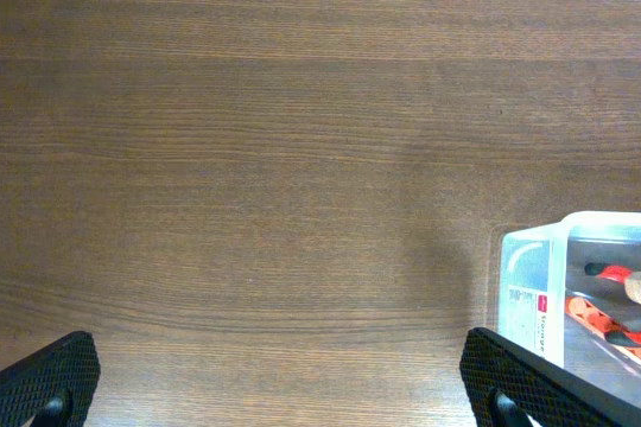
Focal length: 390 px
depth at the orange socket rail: 329 millimetres
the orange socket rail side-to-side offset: Right 259 millimetres
